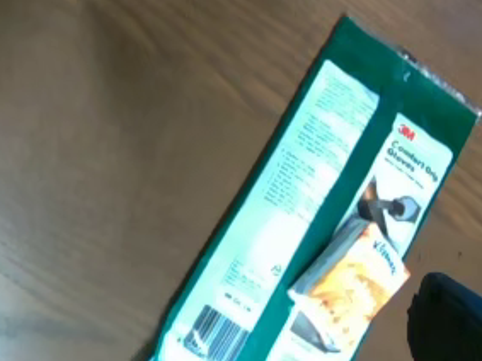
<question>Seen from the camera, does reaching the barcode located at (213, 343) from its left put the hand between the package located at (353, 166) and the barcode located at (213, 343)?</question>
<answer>no</answer>
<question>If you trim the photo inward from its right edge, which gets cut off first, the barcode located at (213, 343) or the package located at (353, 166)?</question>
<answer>the package</answer>
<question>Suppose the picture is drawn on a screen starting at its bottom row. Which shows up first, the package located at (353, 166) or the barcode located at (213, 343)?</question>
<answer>the barcode</answer>
